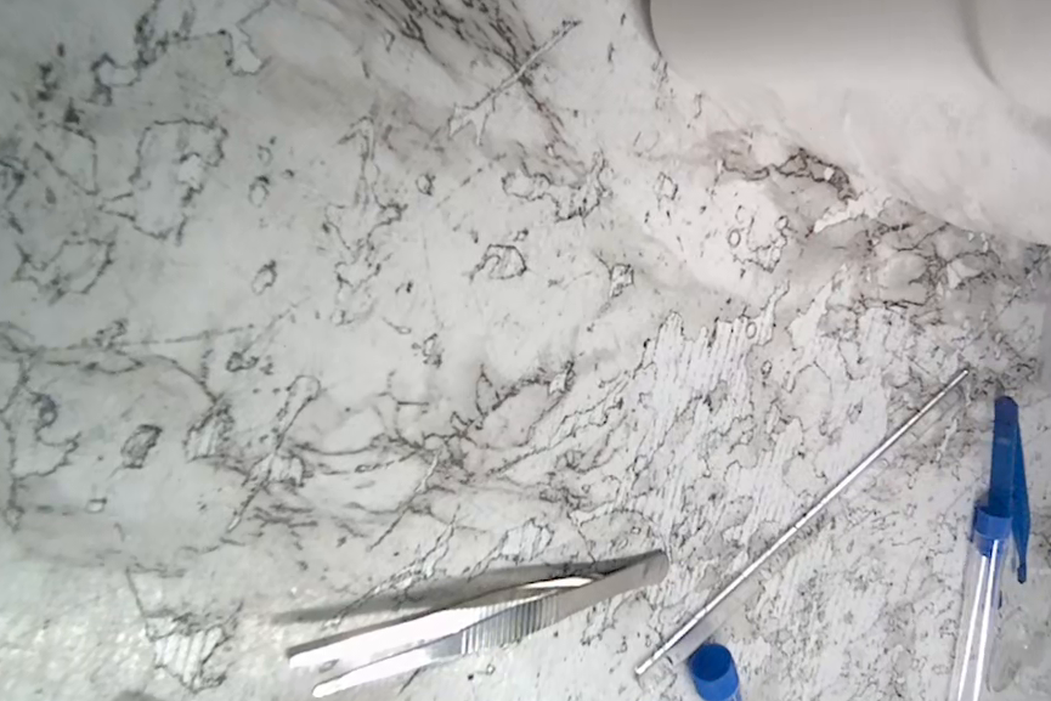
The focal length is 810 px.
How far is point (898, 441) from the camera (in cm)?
33.6
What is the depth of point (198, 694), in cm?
18.3
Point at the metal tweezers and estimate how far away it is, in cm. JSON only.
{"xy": [444, 634], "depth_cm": 21.6}
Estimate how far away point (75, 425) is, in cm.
15.9
